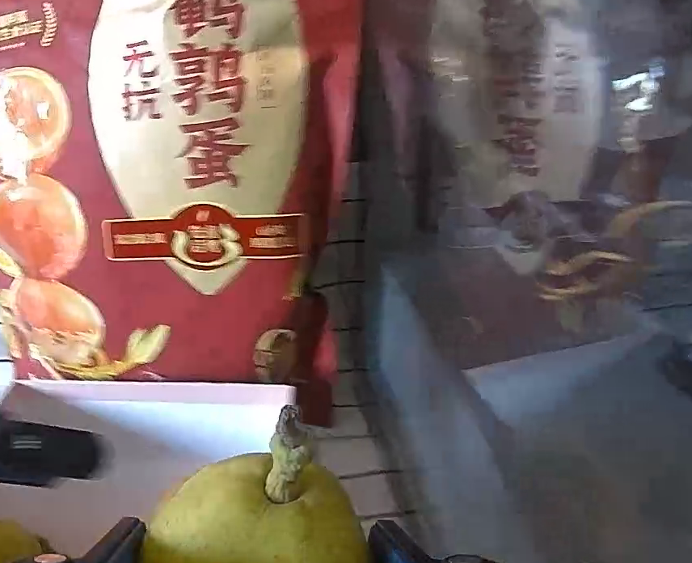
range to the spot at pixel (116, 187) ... 32.9 cm
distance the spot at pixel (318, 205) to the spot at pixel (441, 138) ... 10.6 cm
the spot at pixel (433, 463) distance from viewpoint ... 29.0 cm
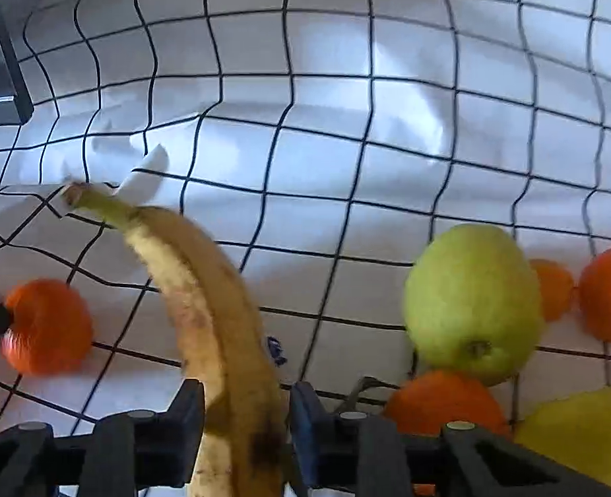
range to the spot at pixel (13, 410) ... 20.6 cm
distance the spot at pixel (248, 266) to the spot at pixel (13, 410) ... 14.5 cm
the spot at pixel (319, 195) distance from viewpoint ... 26.9 cm
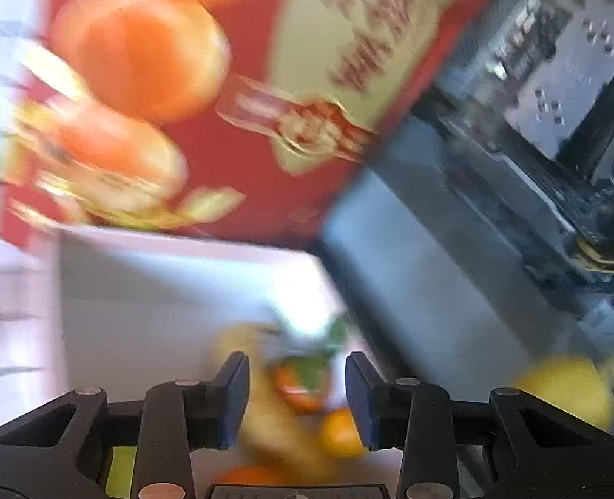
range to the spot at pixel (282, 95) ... 25.6 cm
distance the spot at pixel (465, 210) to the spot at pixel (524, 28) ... 19.4 cm
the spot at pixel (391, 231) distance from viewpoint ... 37.5 cm
